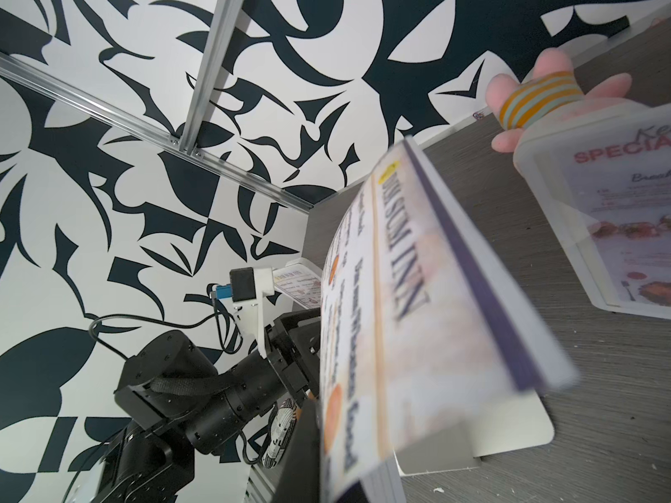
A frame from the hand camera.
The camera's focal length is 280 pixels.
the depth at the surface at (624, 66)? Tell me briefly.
Around 34.4 cm.
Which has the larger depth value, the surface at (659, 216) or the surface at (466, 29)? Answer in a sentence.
The surface at (466, 29) is farther.
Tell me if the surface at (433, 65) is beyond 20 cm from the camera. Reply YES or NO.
YES
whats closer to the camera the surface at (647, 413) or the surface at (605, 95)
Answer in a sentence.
Pretty sure it's the surface at (647, 413).
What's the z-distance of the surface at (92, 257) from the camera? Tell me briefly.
63.2 cm.
